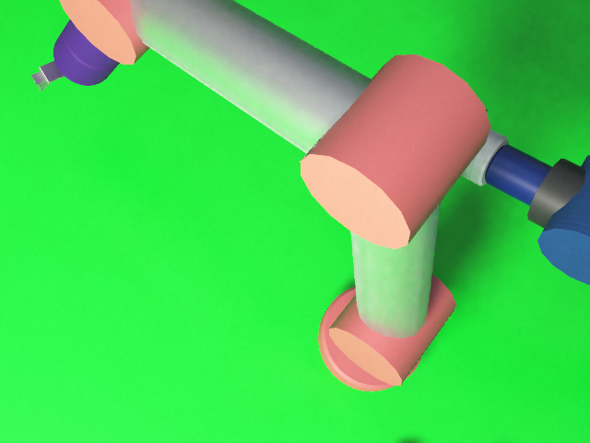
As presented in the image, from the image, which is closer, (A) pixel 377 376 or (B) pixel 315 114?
(B) pixel 315 114

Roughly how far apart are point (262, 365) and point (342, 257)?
0.184 metres

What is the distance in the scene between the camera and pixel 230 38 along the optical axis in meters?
0.697

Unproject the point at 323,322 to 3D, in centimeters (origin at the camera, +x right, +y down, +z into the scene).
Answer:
(3.6, 13.1, 104.0)

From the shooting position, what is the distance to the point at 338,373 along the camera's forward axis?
1022mm

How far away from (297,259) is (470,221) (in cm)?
25.8

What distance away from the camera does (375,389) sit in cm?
102.9

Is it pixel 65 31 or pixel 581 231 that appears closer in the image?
pixel 581 231

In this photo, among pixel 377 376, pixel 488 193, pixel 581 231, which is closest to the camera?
pixel 581 231

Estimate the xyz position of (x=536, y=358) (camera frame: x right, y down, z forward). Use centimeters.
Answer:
(32.9, 18.6, 109.5)

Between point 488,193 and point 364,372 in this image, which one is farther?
point 488,193

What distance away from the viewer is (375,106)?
601 millimetres

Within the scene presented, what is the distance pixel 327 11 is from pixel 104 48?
1.575 ft

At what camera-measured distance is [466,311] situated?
1.103 metres

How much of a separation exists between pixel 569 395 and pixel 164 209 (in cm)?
60.2

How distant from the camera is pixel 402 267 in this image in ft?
2.403

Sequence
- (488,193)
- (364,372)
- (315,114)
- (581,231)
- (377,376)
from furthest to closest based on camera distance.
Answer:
(488,193) → (364,372) → (377,376) → (581,231) → (315,114)

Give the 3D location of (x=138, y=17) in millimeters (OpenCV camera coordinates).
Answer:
(-149, -193, 765)

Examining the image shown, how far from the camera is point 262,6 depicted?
1.215 m

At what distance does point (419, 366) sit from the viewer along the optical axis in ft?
3.511

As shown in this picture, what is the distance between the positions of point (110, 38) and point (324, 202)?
31.0 cm

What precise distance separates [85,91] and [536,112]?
0.667 metres

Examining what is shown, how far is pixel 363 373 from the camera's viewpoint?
1.022 meters
